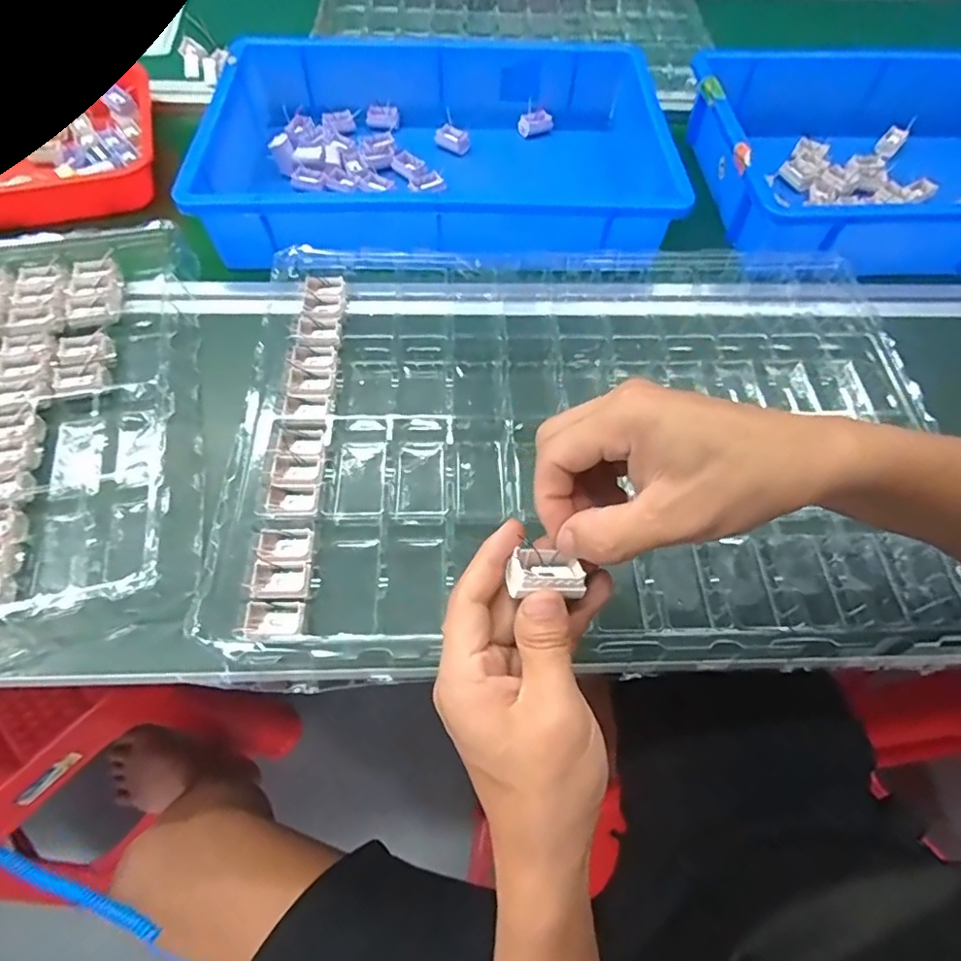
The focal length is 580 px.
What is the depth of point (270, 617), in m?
0.344
